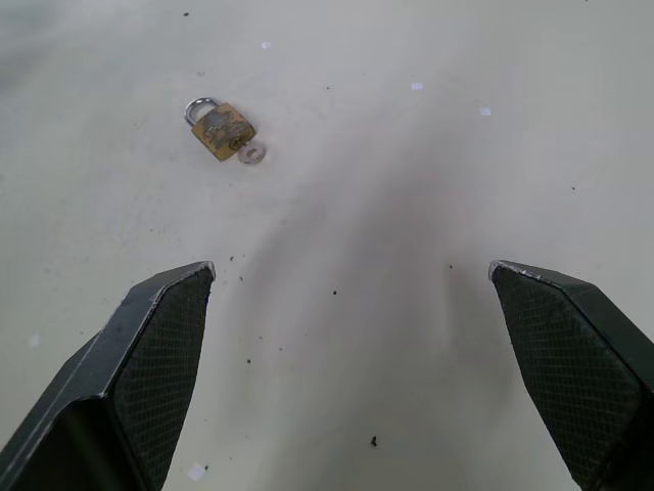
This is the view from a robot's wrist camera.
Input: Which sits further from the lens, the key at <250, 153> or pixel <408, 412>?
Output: the key at <250, 153>
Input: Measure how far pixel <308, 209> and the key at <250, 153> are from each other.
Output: about 40 millimetres
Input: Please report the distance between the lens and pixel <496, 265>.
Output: about 103 millimetres
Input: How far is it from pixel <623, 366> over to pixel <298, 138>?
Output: about 140 millimetres
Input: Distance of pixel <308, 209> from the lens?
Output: about 154 millimetres
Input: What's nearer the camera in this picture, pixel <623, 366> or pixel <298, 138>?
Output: pixel <623, 366>
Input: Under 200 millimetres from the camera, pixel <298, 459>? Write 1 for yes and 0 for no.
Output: 1
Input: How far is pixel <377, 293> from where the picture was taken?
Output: about 133 millimetres
